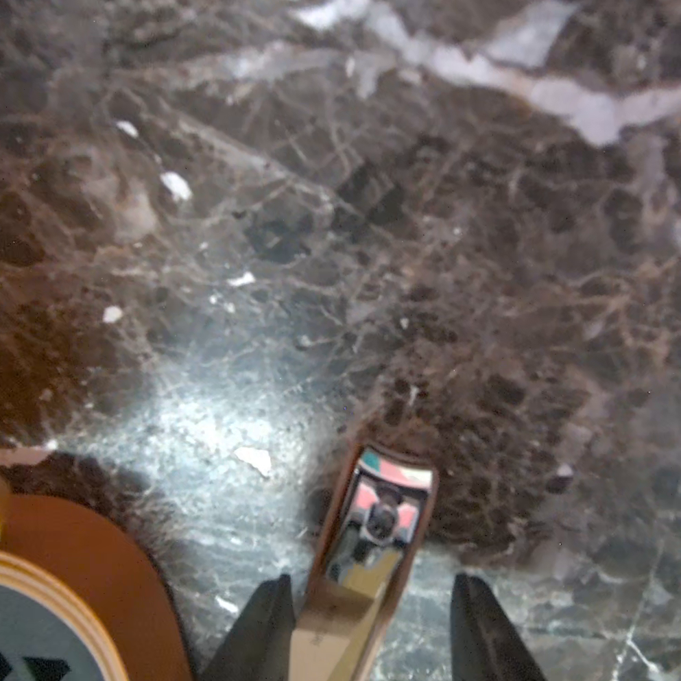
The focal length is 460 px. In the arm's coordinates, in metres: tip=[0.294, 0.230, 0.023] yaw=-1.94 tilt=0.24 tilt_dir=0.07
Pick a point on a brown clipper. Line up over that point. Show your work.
Brown clipper: pixel (378, 522)
Going straight down, the gripper lands at: (374, 584)
Error right in the image ≈ 0.000 m
Error up in the image ≈ 0.013 m
Image right, in the arm's axes = (cos(yaw), sin(yaw)) = (cos(-1.94), sin(-1.94)) = (-0.361, -0.933)
Image up, in the arm's axes = (-sin(yaw), cos(yaw)) = (0.933, -0.361)
Move = error right × image right + error up × image up = 0.000 × (-0.361, -0.933) + 0.013 × (0.933, -0.361) = (0.012, -0.005) m
New position = tip + move = (0.294, 0.230) + (0.012, -0.005) = (0.306, 0.225) m
Distance to move = √(0.012² + (-0.005)²) = 0.013 m
Lined up before moving (within 0.02 m)? 0.013 < 0.02, so yes
